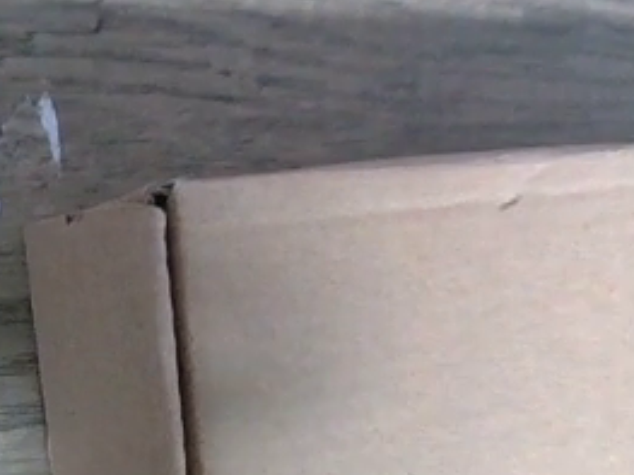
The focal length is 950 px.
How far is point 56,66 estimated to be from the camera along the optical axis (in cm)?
16.3

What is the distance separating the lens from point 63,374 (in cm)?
14.7

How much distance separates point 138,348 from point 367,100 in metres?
0.096

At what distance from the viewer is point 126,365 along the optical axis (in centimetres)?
12.4

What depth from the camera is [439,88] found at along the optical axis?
0.690 feet

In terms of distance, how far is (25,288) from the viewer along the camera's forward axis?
0.159 m

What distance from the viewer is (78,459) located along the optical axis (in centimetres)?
14.4

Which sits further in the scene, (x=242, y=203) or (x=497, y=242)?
(x=497, y=242)

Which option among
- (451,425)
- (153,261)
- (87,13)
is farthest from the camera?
(87,13)

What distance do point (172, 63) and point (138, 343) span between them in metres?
0.072

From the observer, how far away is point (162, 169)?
6.83 inches

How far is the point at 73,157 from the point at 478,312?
0.074m

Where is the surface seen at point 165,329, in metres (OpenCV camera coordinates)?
(-0.019, 0.011, 0.116)

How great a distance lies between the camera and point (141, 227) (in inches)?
4.55

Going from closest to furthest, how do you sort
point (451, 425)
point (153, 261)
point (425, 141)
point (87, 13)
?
1. point (153, 261)
2. point (451, 425)
3. point (87, 13)
4. point (425, 141)

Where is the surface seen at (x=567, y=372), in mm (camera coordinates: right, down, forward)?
(40, 22, 154)

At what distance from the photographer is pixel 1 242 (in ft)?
0.515

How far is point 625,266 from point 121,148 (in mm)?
90

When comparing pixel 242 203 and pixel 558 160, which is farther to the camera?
pixel 558 160

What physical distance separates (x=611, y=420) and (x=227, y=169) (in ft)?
0.269

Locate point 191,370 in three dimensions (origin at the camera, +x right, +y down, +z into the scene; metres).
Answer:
(-0.016, 0.017, 0.118)
